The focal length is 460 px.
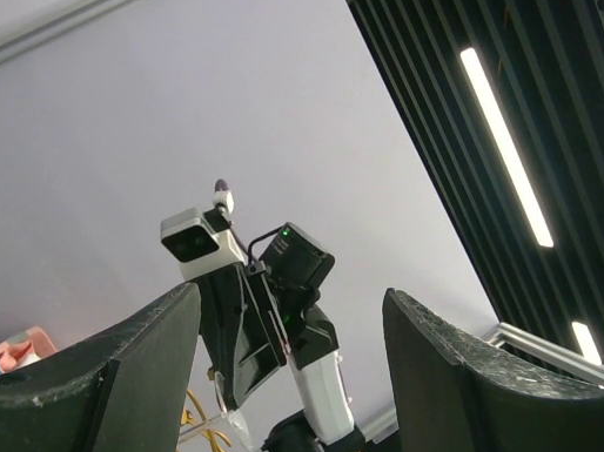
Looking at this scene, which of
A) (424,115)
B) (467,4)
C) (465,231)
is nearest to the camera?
(467,4)

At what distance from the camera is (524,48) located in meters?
2.185

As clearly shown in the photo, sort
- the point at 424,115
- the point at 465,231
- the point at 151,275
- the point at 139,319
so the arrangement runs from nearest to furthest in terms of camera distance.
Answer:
1. the point at 139,319
2. the point at 151,275
3. the point at 424,115
4. the point at 465,231

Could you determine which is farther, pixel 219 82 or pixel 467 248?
pixel 467 248

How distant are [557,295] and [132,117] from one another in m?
2.795

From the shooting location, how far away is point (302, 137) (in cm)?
95.0

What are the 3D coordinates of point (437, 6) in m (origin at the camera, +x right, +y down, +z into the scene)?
(0.730, -1.182, 2.507)

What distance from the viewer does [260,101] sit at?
0.921 m

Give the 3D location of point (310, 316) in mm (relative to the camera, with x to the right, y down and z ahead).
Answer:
(10, 103, 521)

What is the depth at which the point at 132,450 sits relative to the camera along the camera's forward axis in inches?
3.44

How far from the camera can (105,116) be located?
852mm

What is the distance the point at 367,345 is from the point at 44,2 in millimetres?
905

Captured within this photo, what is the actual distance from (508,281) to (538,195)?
2.816 feet

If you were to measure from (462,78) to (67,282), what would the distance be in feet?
8.120

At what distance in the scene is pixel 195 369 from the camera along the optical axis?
935 mm

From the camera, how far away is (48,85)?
0.822 meters

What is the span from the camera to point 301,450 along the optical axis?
0.627 metres

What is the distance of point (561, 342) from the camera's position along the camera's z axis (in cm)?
303.6

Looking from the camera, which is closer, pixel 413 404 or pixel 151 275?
pixel 413 404

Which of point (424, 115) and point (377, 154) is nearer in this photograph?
point (377, 154)

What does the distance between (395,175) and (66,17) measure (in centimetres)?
69.4

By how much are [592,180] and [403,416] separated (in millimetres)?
2569

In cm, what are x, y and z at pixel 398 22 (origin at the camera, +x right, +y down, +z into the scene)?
(60.2, -126.2, 289.4)
